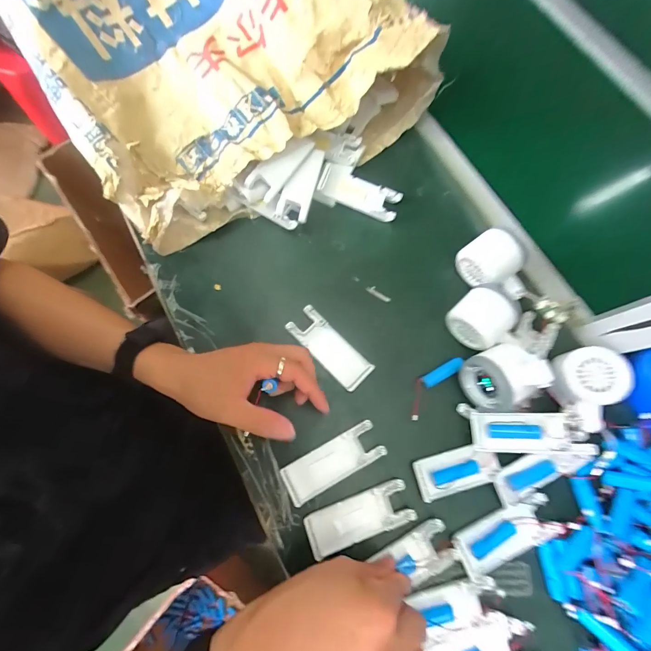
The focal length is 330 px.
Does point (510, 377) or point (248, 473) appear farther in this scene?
point (248, 473)

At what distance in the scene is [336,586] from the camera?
0.255 metres

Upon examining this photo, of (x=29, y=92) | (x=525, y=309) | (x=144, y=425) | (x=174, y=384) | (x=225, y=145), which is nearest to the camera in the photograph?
(x=174, y=384)

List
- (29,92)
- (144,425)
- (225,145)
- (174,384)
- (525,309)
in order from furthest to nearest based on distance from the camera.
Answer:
(29,92), (225,145), (525,309), (144,425), (174,384)

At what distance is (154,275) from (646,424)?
57.2 centimetres

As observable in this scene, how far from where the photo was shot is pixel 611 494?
34.5 centimetres

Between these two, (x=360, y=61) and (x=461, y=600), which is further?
(x=360, y=61)

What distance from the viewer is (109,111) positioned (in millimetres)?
418

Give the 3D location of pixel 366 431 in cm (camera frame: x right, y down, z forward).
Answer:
(4.4, 11.3, 35.6)

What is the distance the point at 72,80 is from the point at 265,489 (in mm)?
537

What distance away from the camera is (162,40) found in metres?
0.455

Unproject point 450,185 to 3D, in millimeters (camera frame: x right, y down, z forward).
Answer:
(167, -187, 445)

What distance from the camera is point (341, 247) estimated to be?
1.406ft

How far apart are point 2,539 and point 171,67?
0.557 metres

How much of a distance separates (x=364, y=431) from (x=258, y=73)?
0.479m

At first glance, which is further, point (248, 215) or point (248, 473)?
point (248, 215)

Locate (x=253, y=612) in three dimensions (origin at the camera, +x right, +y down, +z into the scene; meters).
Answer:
(-0.052, 0.208, 0.244)

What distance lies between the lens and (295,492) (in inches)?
13.22

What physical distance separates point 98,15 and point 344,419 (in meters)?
0.606

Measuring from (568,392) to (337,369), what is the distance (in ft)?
0.785

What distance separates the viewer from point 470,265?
0.391 meters

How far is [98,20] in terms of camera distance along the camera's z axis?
1.436 ft

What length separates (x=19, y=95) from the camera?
0.993m
